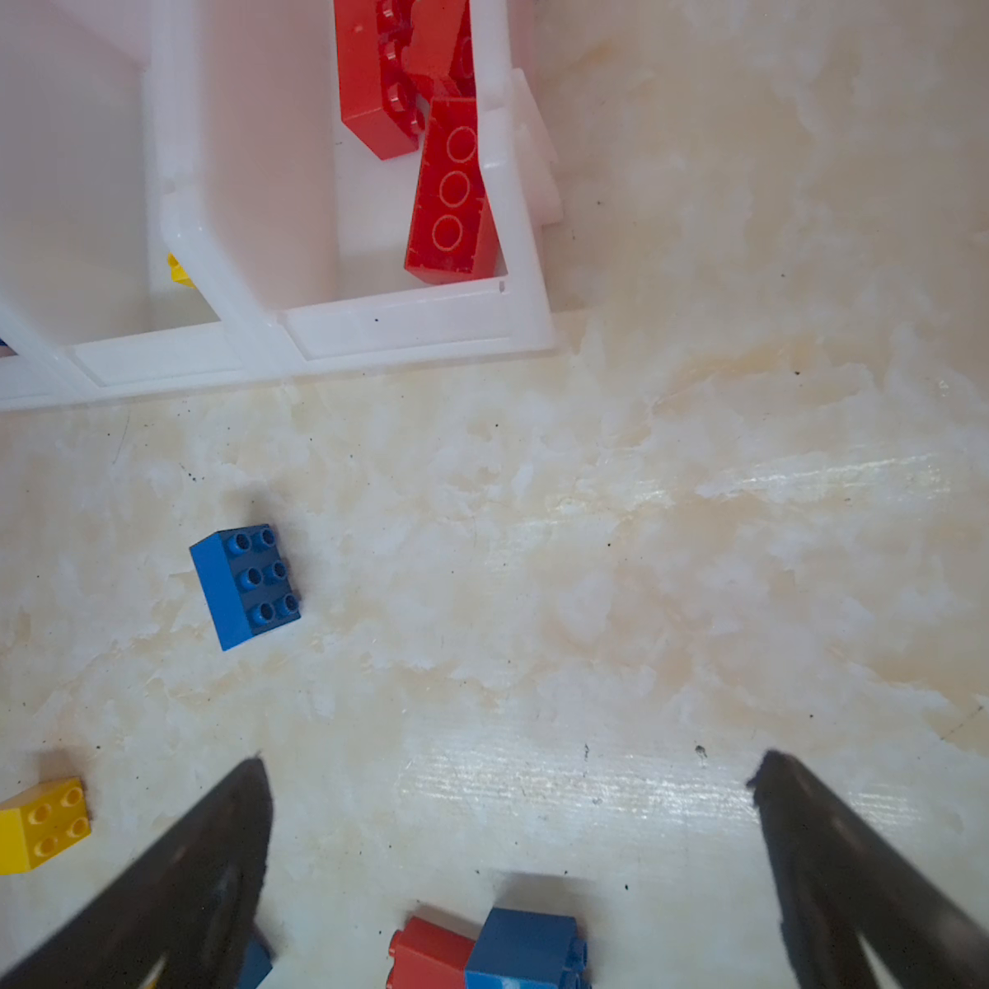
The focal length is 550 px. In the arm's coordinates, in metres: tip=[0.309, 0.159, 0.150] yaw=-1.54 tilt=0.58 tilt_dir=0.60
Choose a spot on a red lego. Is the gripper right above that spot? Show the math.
Red lego: at (453, 249)
Where the gripper would land: (619, 610)
Gap right in the image ≈ -0.061 m
Gap up in the image ≈ 0.136 m
Image right, in the arm's axes = (cos(yaw), sin(yaw)) = (cos(-1.54), sin(-1.54)) = (0.031, -1.000)
Image up, in the arm's axes = (-sin(yaw), cos(yaw)) = (1.000, 0.031)
Move = gap right × image right + gap up × image up = -0.061 × (0.031, -1.000) + 0.136 × (1.000, 0.031) = (0.134, 0.065) m
New position = tip + move = (0.309, 0.159) + (0.134, 0.065) = (0.443, 0.224) m
Length of the move = √(0.134² + 0.065²) = 0.149 m
Lined up (within 0.02 m)? 0.149 ≥ 0.02, so no
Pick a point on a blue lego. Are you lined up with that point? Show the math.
Blue lego: at (239, 564)
Where the gripper would land: (619, 610)
Gap right in the image ≈ -0.171 m
Gap up in the image ≈ 0.013 m
Image right, in the arm's axes = (cos(yaw), sin(yaw)) = (cos(-1.54), sin(-1.54)) = (0.031, -1.000)
Image up, in the arm's axes = (-sin(yaw), cos(yaw)) = (1.000, 0.031)
Move = gap right × image right + gap up × image up = -0.171 × (0.031, -1.000) + 0.013 × (1.000, 0.031) = (0.008, 0.171) m
New position = tip + move = (0.309, 0.159) + (0.008, 0.171) = (0.317, 0.330) m
Length of the move = √(0.008² + 0.171²) = 0.171 m
Lined up (within 0.02 m)? 0.171 ≥ 0.02, so no
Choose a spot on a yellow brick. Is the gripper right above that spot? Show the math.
Yellow brick: at (36, 826)
Where the gripper would land: (619, 610)
Gap right in the image ≈ -0.310 m
Gap up in the image ≈ -0.125 m
Image right, in the arm's axes = (cos(yaw), sin(yaw)) = (cos(-1.54), sin(-1.54)) = (0.031, -1.000)
Image up, in the arm's axes = (-sin(yaw), cos(yaw)) = (1.000, 0.031)
Move = gap right × image right + gap up × image up = -0.310 × (0.031, -1.000) + (-0.125) × (1.000, 0.031) = (-0.135, 0.306) m
New position = tip + move = (0.309, 0.159) + (-0.135, 0.306) = (0.174, 0.465) m
Length of the move = √((-0.135)² + 0.306²) = 0.334 m
Lined up (within 0.02 m)? 0.334 ≥ 0.02, so no
